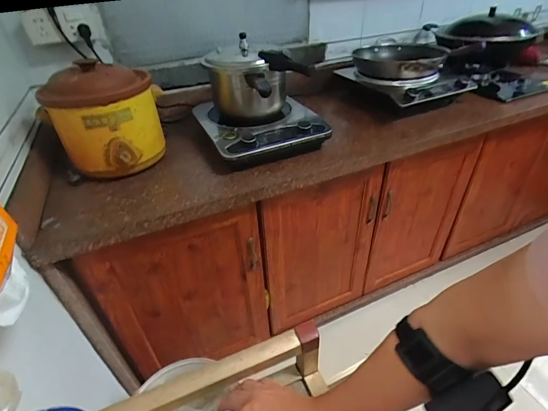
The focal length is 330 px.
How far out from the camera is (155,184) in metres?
0.820

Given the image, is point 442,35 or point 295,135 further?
point 442,35

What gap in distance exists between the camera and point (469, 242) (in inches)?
58.73

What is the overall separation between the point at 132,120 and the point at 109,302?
45.6cm

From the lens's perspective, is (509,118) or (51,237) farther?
(509,118)

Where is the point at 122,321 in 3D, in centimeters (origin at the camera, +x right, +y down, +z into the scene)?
(-40.7, 31.3, 88.4)

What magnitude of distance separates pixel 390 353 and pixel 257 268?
2.192ft

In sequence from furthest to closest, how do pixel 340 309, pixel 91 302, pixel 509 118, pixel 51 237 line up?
pixel 340 309, pixel 509 118, pixel 91 302, pixel 51 237

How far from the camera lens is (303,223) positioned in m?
0.988

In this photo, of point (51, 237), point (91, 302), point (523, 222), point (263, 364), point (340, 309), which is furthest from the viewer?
point (523, 222)

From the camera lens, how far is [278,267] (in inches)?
41.43

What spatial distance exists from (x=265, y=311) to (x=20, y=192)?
2.504 ft

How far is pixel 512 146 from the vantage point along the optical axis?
4.057 feet

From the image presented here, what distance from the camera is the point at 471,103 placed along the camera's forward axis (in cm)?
115.1

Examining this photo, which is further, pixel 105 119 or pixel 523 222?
pixel 523 222

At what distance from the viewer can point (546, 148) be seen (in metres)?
1.322

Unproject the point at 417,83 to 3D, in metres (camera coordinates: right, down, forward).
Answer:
(0.486, -0.411, 1.111)

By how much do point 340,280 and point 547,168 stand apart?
3.386 ft

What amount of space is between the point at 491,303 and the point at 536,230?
1.831 m

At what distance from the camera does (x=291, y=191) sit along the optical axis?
2.750 feet

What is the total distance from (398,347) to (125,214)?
0.610 meters

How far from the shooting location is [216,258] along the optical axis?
34.91 inches

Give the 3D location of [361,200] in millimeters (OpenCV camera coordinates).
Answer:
(271, -15, 1016)
